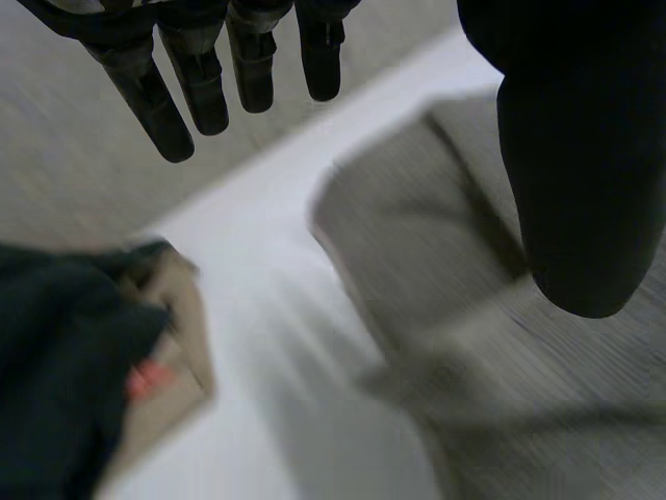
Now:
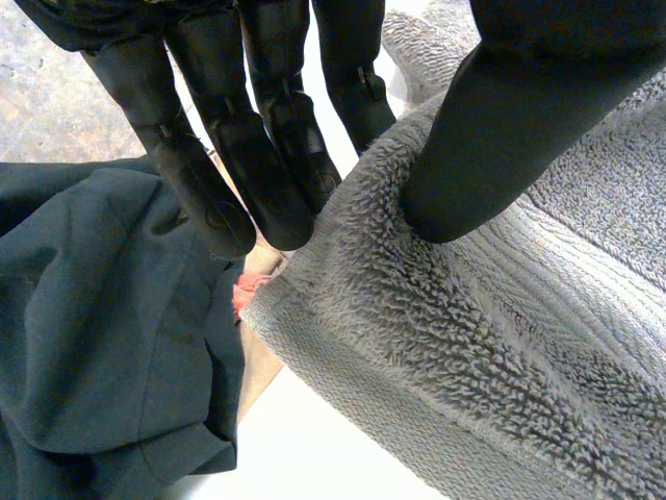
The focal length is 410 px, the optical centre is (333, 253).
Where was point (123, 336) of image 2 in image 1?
[20, 399]
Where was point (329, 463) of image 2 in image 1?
out of view
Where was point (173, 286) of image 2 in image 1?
[79, 364]
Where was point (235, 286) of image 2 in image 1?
[135, 373]
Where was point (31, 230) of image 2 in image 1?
out of view
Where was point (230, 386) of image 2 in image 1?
[101, 461]
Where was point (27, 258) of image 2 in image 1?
out of view
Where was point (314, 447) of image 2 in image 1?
out of view
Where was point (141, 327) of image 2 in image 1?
[38, 394]
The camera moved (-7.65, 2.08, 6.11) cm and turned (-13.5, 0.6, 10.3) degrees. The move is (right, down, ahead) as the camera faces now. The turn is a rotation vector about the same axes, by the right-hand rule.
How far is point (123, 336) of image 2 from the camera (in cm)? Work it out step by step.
Match in image 1: (20, 399)
Lens distortion: small
With the camera's turn undone = (20, 399) rotated by (13.5, -0.6, -10.3) degrees = (56, 348)
Parallax in x = 56 − 123 = -67 px
Pixels from centre = 56 − 333 = -277 px
Depth = (focal length × move right − pixels from centre × move ahead) / parallax = (410 × (-7.65) − (-277) × 6.11) / (-67) = (-3136.5 − (-1692.47)) / (-67) = -1444.03 / (-67) = 21.6 cm
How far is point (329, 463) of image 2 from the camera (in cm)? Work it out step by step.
Match in image 1: out of view, so can't triangulate
Depth by eye ≈ 20.8 cm
